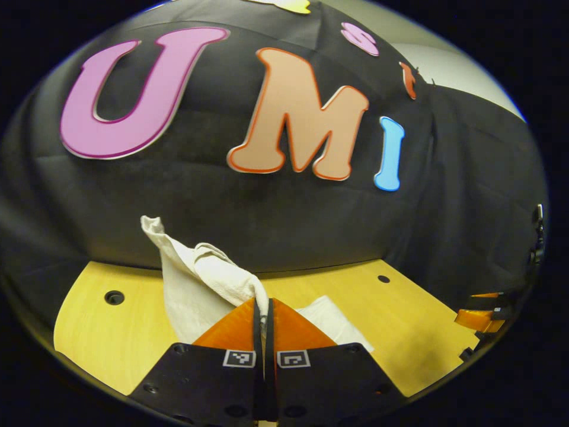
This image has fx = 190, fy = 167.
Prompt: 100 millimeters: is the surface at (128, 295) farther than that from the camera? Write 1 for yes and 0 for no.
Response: 1

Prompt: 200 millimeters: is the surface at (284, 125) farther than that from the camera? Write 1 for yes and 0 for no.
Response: 1

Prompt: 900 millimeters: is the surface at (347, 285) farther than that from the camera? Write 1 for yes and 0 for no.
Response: 0

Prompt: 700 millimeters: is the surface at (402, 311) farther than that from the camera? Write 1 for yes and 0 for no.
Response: 0

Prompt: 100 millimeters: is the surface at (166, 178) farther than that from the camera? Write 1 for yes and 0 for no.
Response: 1

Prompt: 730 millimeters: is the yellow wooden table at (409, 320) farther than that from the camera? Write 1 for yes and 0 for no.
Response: 0

